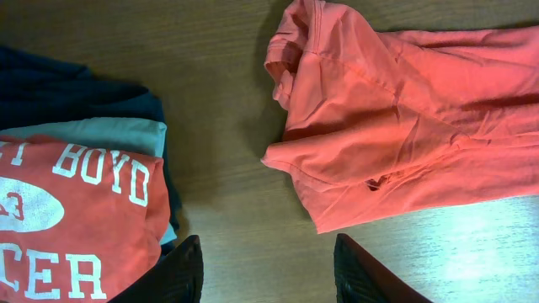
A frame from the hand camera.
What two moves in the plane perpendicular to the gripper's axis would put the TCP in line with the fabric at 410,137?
17.5 centimetres to the right, 6.1 centimetres down
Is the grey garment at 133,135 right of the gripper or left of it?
left
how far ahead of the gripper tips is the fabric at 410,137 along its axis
24.3 centimetres
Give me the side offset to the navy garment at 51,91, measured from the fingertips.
26.5 centimetres to the left
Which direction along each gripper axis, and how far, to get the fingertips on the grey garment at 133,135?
14.6 centimetres to the left, 4.0 centimetres down, 19.9 centimetres forward
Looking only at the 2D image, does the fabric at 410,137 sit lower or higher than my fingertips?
higher
